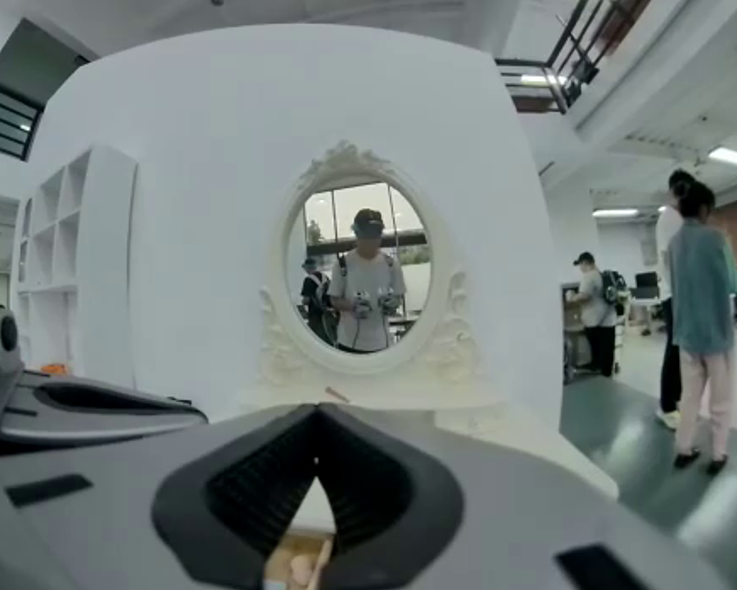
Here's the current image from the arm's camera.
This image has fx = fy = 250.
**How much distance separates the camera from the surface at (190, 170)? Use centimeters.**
80.9 cm

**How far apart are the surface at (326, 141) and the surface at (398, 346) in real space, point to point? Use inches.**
27.0 in

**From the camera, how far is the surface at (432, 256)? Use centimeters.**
72.5 cm

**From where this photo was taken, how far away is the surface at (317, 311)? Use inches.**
30.6 in

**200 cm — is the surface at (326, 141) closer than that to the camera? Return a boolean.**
true

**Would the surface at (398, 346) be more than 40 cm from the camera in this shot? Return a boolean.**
true

